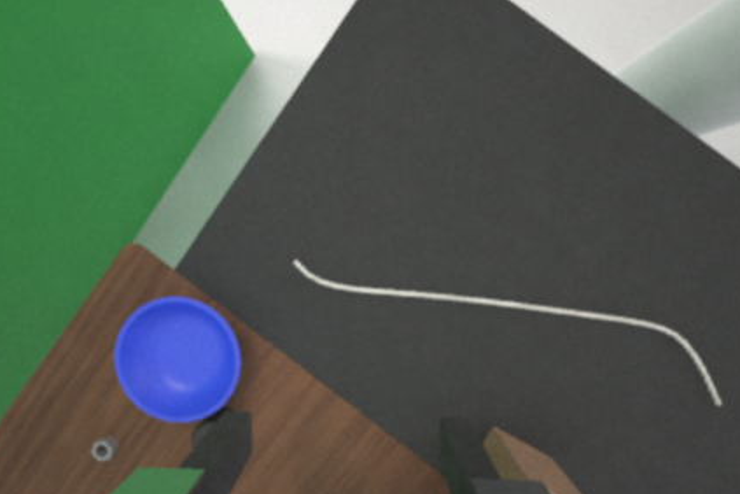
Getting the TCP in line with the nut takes 6.8 inches left and 2.3 inches down.
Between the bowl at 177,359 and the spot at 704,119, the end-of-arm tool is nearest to the bowl.
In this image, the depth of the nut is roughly 10.2 inches.
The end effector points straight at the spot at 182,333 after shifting 4.4 inches left and 0.9 inches up.
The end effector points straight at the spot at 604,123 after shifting 6.2 inches right and 6.2 inches up.
